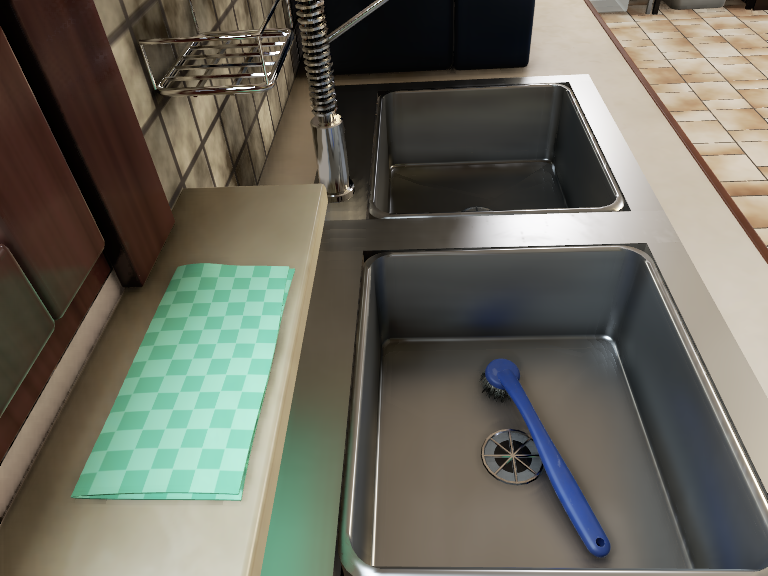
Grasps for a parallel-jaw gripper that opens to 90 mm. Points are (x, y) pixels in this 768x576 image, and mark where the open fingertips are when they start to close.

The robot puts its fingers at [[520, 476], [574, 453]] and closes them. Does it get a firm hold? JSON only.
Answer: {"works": true}

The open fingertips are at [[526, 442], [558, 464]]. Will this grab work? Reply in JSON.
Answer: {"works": false, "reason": "too_narrow"}

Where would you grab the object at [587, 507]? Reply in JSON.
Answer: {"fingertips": [[526, 459], [558, 447]]}

